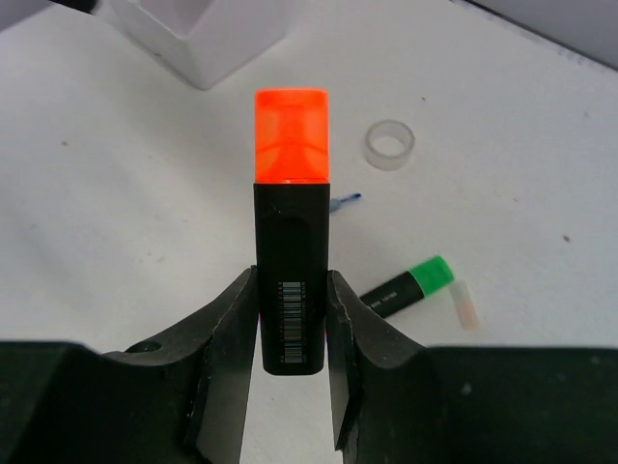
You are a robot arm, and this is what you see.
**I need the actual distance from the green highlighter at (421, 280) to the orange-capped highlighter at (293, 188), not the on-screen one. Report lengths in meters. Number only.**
0.22

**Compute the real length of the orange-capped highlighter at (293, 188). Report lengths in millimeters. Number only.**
103

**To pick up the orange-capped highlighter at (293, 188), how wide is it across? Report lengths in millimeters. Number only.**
25

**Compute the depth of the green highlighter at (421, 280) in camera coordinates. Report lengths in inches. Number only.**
12

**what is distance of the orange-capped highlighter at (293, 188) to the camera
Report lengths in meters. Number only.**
0.13

